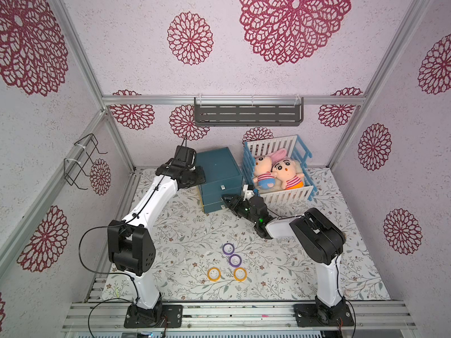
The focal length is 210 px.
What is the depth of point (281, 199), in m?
1.042
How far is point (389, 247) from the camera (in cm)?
85.3
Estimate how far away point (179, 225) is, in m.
1.003
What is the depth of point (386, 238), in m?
0.872
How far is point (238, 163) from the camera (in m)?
1.253
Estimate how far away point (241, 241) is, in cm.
94.9
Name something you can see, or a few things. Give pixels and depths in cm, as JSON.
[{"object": "plush doll blue striped shirt", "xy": [267, 181], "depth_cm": 103.1}, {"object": "plush doll orange striped shirt", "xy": [285, 170], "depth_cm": 102.2}, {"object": "aluminium base rail", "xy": [268, 315], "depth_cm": 77.0}]
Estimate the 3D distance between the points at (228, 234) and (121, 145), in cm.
73.9
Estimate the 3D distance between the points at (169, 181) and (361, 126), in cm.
98.0
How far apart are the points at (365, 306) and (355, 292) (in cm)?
5.1
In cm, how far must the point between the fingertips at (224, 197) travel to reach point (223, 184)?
7.2
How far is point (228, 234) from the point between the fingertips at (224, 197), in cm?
17.0
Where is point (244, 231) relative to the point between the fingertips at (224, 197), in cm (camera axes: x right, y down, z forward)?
9.5, 15.7, 1.9
